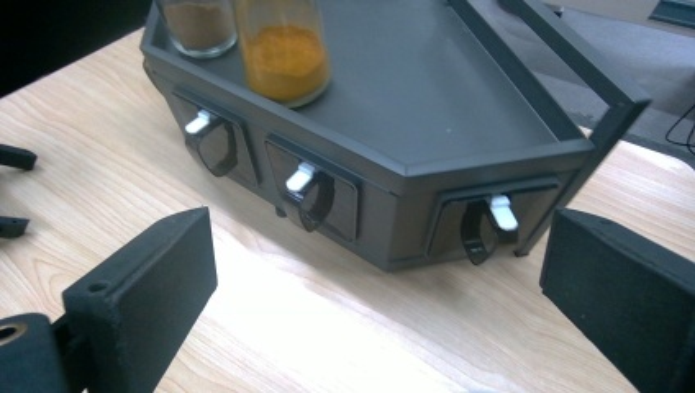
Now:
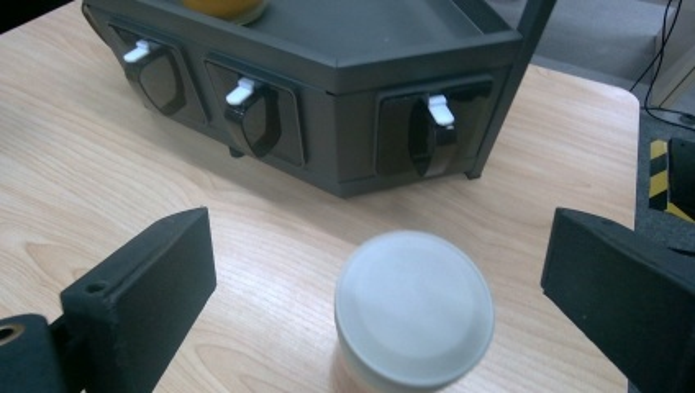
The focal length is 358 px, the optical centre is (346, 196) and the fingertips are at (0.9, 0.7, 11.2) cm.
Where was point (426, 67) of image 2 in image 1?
[493, 173]
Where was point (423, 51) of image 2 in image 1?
[492, 160]
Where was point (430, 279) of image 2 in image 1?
out of view
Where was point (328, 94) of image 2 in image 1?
[392, 194]
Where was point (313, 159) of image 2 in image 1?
[364, 236]
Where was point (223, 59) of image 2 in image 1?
[285, 143]
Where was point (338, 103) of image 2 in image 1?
[400, 203]
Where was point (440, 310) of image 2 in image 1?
out of view
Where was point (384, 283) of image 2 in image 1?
out of view
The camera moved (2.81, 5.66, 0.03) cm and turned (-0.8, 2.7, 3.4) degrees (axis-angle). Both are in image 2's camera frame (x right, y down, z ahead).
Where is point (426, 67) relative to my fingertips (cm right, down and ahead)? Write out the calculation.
Same point in image 1: (493, 173)
Lens distortion: small
With the camera's turn undone = (493, 173) rotated by (0.8, -2.7, -3.4) degrees = (472, 160)
Parallax in y = 160 - 67 = 93 px
Pixels from centre = 160 - 196 = -36 px
Depth = (focal length · move down - pixels from centre · move ahead) / parallax = (358 · 5.66 - (-36) · 0.03) / 93 = (2026.28 - (-1.08)) / 93 = 2027.36 / 93 = 21.8 cm
Right of the camera = (x - centre x) · depth / focal length = (426 - 346) · 21.8 / 358 = 4.9 cm
Down from the camera = (y - centre y) · depth / focal length = (67 - 196) · 21.8 / 358 = -7.9 cm
From the fingertips = (right, down, depth) - fingertips = (4.9, -7.9, 21.8) - (0.9, 0.7, 11.2) = (4.0, -8.6, 10.6) cm
If I closed now, would that point be between the fingertips? no
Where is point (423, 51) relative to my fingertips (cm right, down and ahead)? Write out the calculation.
Same point in image 1: (492, 160)
Lens distortion: small
With the camera's turn undone = (492, 160) rotated by (0.8, -2.7, -3.4) degrees = (470, 148)
Parallax in y = 148 - 51 = 97 px
Pixels from centre = 148 - 196 = -48 px
Depth = (focal length · move down - pixels from centre · move ahead) / parallax = (358 · 5.66 - (-48) · 0.03) / 97 = (2026.28 - (-1.44)) / 97 = 2027.72 / 97 = 20.9 cm
Right of the camera = (x - centre x) · depth / focal length = (423 - 346) · 20.9 / 358 = 4.5 cm
Down from the camera = (y - centre y) · depth / focal length = (51 - 196) · 20.9 / 358 = -8.5 cm
From the fingertips = (right, down, depth) - fingertips = (4.5, -8.5, 20.9) - (0.9, 0.7, 11.2) = (3.6, -9.2, 9.7) cm
If I closed now, would that point be between the fingertips? no
